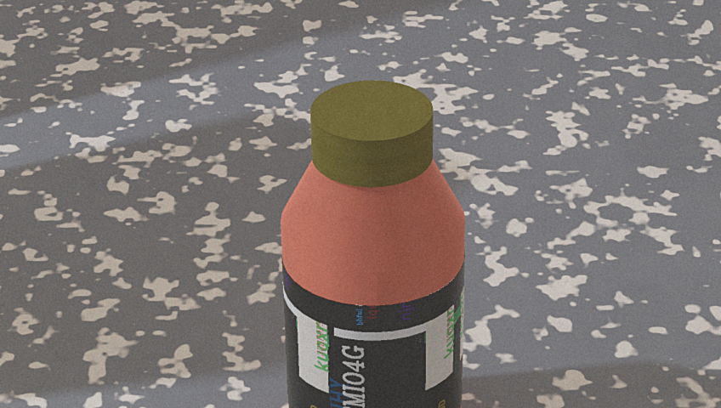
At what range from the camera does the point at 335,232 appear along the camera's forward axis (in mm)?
457

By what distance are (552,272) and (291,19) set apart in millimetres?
195

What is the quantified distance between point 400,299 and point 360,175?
0.033 metres

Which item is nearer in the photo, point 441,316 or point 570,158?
point 441,316

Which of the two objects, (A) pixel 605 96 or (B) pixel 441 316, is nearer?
(B) pixel 441 316

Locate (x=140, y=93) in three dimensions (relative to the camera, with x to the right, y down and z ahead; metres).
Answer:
(-0.080, -0.040, 0.681)

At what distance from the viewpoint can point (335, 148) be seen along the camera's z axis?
45.0cm

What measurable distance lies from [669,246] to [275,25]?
0.669 ft

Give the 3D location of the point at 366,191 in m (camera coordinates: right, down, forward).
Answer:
(0.002, -0.003, 0.454)

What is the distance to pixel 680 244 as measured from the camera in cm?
59.3

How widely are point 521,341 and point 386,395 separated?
3.36 inches

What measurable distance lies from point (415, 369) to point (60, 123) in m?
0.234

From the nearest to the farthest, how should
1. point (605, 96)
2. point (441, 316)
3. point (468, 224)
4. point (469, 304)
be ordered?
1. point (441, 316)
2. point (469, 304)
3. point (468, 224)
4. point (605, 96)

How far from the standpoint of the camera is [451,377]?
1.598ft

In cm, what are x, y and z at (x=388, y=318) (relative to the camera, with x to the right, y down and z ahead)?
(0.7, 2.8, 46.3)

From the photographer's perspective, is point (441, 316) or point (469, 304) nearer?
point (441, 316)

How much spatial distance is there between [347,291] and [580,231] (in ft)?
0.520

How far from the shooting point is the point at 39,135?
656mm

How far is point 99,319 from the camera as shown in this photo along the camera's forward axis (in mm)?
563

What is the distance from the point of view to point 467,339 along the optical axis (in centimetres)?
55.2

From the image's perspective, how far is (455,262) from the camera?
469 mm

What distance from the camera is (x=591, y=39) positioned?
0.712 meters

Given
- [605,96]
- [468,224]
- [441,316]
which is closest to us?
[441,316]
